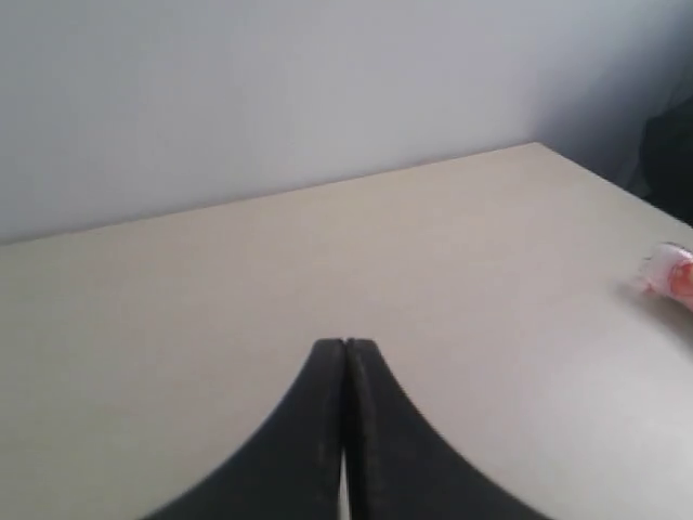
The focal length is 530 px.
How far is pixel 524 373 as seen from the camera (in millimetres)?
549

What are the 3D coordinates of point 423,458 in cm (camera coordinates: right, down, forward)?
(1.1, 3.0, 7.2)

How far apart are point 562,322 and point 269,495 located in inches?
24.44

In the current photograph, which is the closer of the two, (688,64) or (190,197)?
(190,197)

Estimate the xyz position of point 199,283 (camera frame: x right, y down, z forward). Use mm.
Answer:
(-161, 53, 595)

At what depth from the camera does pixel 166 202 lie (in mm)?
695

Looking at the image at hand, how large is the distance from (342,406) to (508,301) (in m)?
0.579

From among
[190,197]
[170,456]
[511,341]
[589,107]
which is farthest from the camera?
[589,107]

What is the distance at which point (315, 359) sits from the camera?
0.103 meters

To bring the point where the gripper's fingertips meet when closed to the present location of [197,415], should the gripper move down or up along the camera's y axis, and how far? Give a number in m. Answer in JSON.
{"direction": "down", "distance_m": 0.122}

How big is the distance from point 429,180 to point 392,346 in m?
0.381

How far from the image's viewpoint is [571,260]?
726 mm

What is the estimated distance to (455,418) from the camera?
0.493m

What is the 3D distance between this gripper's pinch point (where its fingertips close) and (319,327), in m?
0.449

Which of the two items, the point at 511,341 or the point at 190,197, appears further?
the point at 190,197

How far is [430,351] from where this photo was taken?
0.556 meters

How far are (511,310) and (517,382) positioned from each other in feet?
0.358

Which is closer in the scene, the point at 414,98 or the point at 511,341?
the point at 511,341

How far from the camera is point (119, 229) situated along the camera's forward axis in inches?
25.86

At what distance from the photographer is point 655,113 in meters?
1.282

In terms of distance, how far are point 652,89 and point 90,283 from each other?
3.987ft

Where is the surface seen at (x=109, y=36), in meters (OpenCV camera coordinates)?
(-0.234, -0.200, 0.538)

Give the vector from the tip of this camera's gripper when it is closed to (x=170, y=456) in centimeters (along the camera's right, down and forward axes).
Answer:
(-14.0, 14.4, 30.9)

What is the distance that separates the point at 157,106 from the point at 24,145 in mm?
141

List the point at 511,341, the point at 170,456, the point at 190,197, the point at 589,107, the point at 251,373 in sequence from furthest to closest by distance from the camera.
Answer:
1. the point at 589,107
2. the point at 190,197
3. the point at 511,341
4. the point at 251,373
5. the point at 170,456

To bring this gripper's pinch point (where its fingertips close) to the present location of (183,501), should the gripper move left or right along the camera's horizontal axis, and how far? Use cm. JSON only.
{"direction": "left", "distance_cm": 2.0}

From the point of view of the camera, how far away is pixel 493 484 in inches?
2.57
